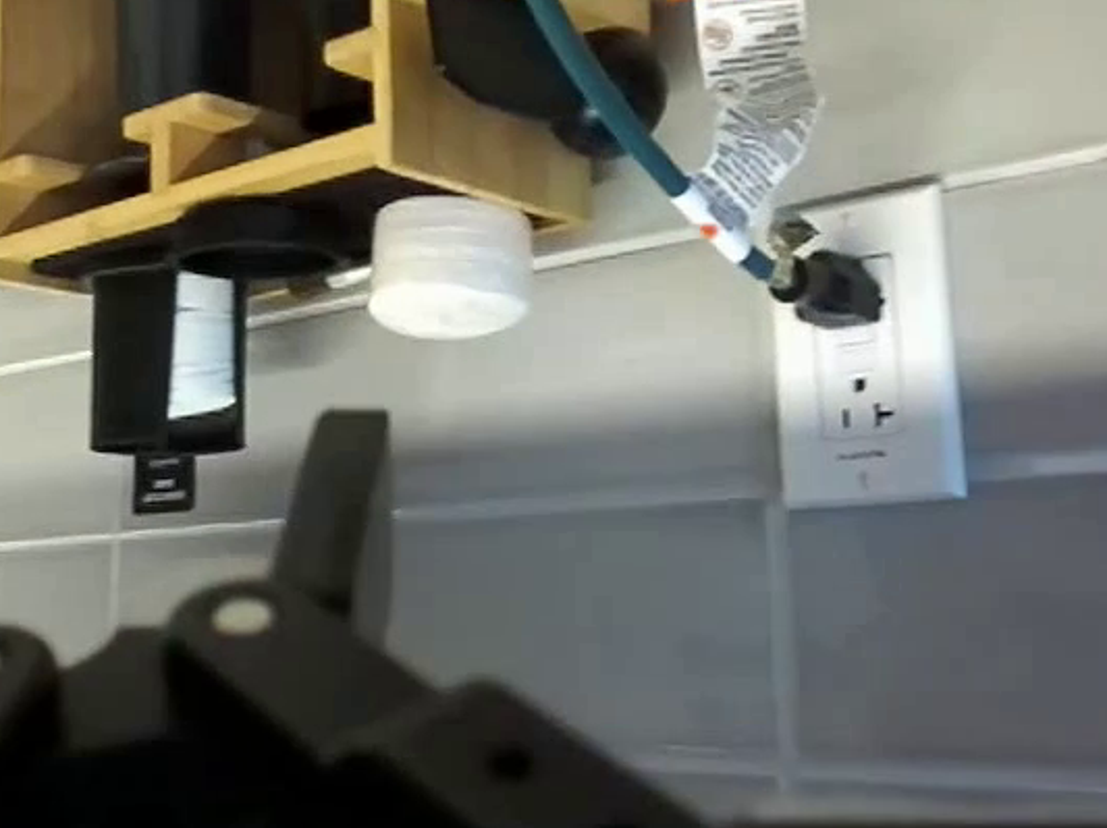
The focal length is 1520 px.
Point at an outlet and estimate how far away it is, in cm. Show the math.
Location: (865, 378)
Edges: (777, 352), (949, 339)
Apparent span = √((949 - 777)² + (352 - 339)²) = 172 px
Actual span ≈ 6.4 cm
Depth = focal length · actual span / apparent span = 1520 · 6.4 / 172 = 56.6 cm
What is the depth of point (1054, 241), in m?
0.522
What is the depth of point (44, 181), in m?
0.687
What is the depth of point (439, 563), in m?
0.667
